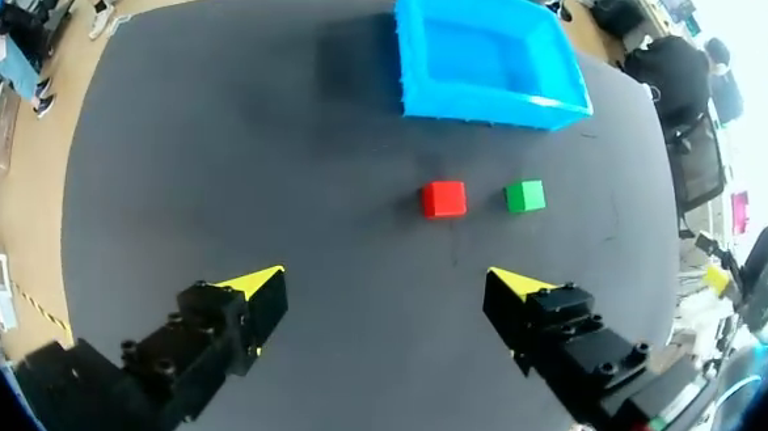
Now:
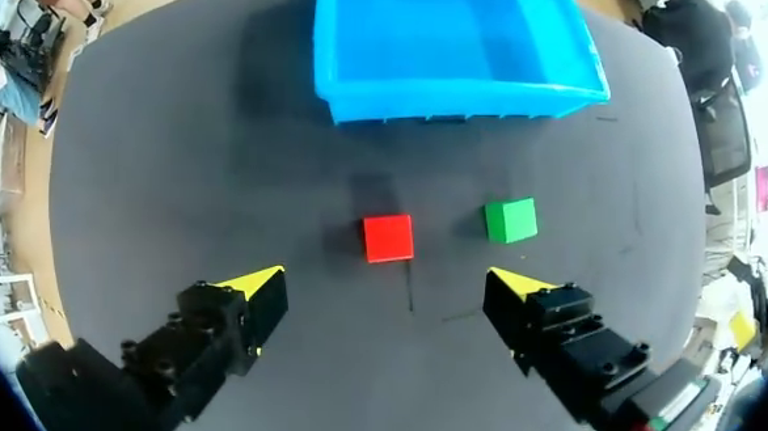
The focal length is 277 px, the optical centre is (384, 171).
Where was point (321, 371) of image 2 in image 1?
[379, 325]
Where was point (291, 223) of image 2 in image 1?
[366, 187]
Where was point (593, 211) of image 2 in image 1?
[580, 202]
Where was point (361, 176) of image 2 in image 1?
[422, 156]
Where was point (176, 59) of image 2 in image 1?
[254, 43]
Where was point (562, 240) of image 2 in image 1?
[560, 220]
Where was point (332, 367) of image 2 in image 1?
[389, 320]
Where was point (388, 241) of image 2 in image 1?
[447, 201]
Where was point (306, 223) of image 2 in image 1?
[379, 188]
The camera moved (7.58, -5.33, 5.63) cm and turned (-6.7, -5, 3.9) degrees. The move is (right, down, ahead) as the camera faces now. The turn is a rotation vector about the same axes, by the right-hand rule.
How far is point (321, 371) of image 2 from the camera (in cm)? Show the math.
In image 1: (379, 325)
Lens distortion: too large to triangulate
Depth by eye ≈ 17.9 cm
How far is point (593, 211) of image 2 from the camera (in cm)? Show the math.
In image 1: (580, 202)
Lens distortion: too large to triangulate
Depth by eye ≈ 22.5 cm
